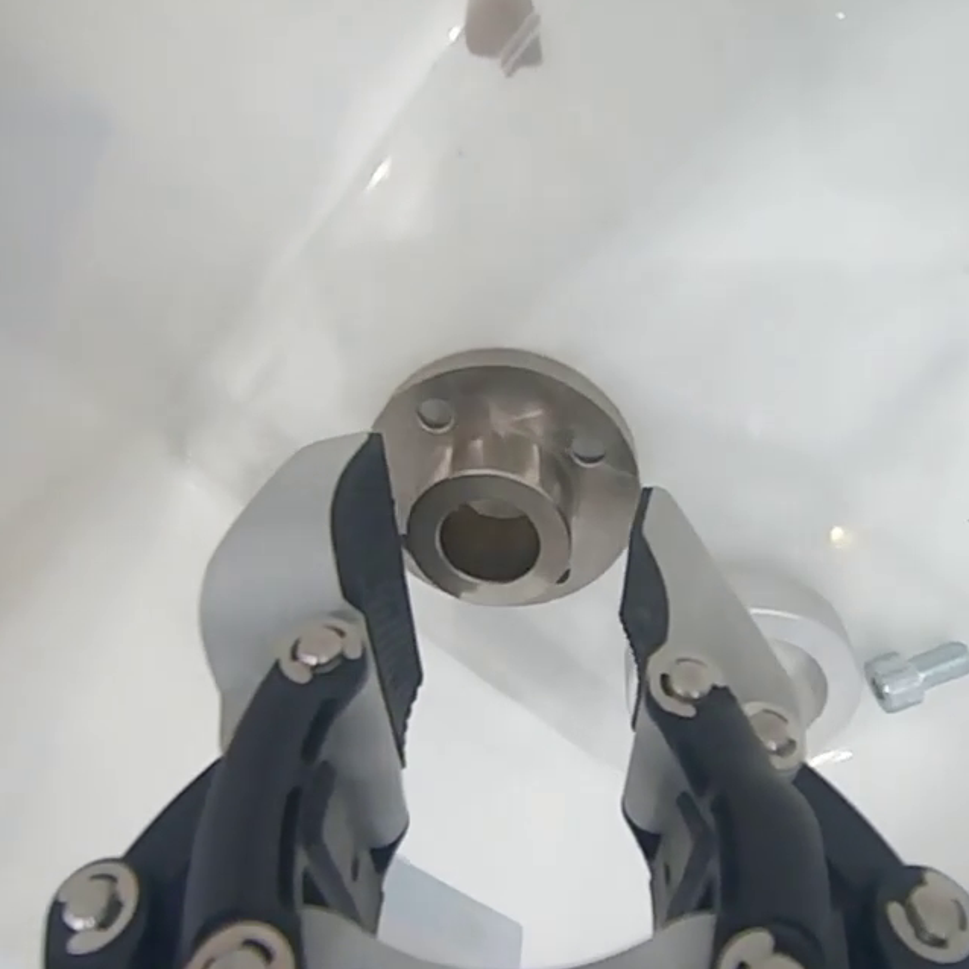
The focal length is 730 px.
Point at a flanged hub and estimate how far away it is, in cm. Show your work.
Position in the image: (497, 419)
Edges: (478, 352), (548, 600)
Size in pixels = √((548 − 478)² + (600 − 352)²) = 258 px
Real size ≈ 4.8 cm
Distance = focal length × real size ÷ size in pixels = 730 × 4.8 ÷ 258 = 13.6 cm
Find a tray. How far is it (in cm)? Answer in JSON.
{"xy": [877, 155], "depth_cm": 11.5}
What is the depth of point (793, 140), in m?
0.116
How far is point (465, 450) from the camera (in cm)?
12.9
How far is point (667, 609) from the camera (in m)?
0.102
